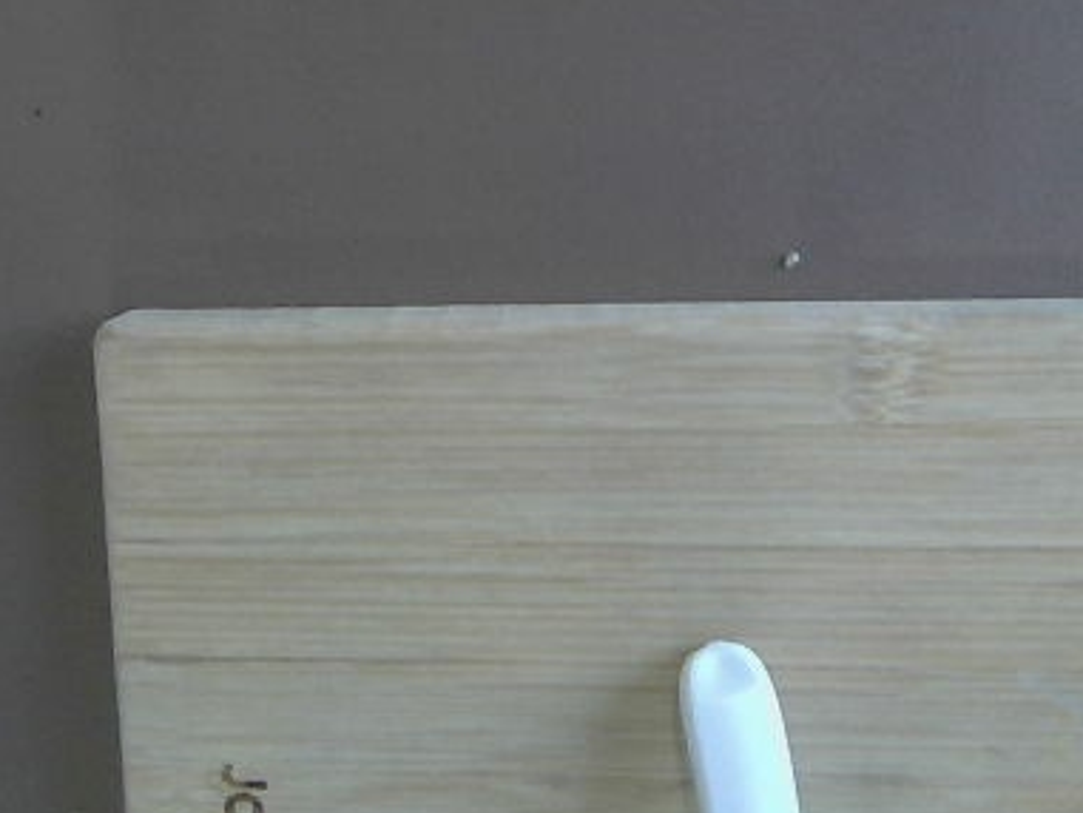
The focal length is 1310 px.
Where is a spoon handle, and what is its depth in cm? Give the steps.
Position in the image: (743, 780)
Endpoints: (694, 793), (792, 775)
Size in the image = sqrt((792 - 694)^2 + (793 - 775)^2) = 100 px
Physical size: about 1.8 cm
Distance from the camera = focal length * physical size / size in the image = 1310 * 1.8 / 100 = 23.6 cm
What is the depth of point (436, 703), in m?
0.242
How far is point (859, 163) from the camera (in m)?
0.242
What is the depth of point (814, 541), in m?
0.233
